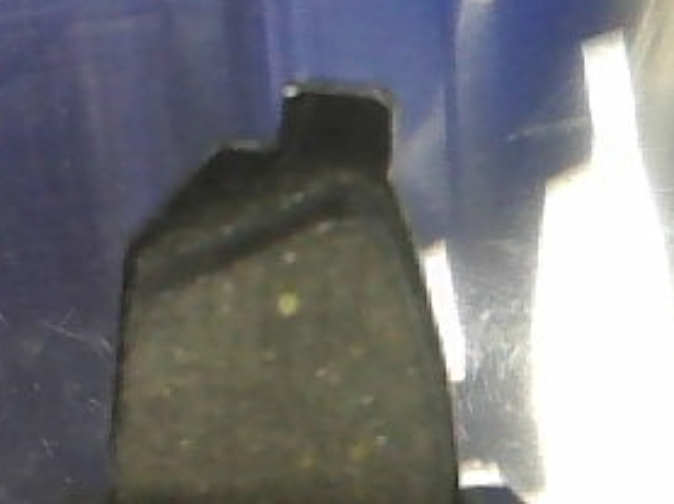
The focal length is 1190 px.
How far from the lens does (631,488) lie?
1.227 ft

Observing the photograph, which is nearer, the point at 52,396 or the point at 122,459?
the point at 122,459

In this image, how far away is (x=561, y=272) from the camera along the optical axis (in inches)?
16.89

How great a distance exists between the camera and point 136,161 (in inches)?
17.30

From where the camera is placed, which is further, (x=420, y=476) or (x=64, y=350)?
(x=64, y=350)

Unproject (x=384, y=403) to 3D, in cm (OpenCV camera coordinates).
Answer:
(0.4, 1.4, 11.0)

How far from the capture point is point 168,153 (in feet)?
1.456

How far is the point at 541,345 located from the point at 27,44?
23.3cm

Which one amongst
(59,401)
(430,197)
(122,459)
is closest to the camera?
(122,459)

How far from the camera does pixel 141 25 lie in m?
0.491

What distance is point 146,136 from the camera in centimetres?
44.8

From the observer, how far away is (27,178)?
0.426 m

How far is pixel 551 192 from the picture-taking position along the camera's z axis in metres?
0.456

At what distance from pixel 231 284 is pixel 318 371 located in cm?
1.1

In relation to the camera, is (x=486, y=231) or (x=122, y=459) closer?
(x=122, y=459)

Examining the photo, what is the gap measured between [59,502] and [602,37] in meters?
0.316

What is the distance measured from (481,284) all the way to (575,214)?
0.180ft

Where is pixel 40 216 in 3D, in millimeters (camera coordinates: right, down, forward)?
(-104, -12, 414)

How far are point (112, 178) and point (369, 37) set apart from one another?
5.40 inches

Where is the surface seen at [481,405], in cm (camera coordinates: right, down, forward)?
(4.6, 4.9, 38.6)

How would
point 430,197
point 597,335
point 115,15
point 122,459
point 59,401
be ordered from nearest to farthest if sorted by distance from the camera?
point 122,459
point 59,401
point 597,335
point 430,197
point 115,15

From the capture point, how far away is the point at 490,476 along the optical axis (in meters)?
0.369
